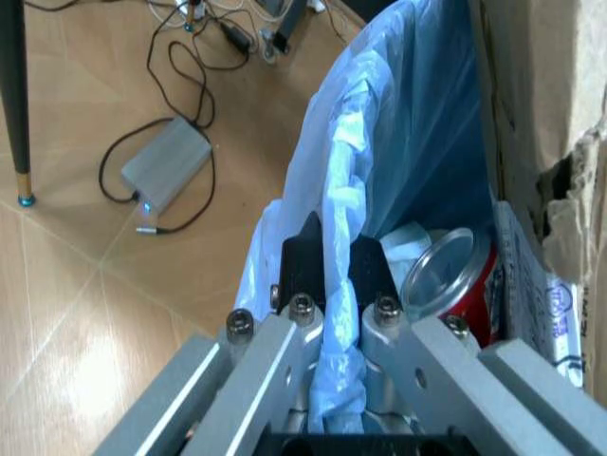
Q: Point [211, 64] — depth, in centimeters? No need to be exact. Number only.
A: 122
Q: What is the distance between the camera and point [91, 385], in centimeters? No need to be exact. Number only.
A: 69
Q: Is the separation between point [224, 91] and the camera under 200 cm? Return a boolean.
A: True
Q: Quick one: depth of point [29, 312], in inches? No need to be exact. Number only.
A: 27
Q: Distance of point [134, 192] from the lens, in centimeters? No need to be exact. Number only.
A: 88
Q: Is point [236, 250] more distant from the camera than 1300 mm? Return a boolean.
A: False
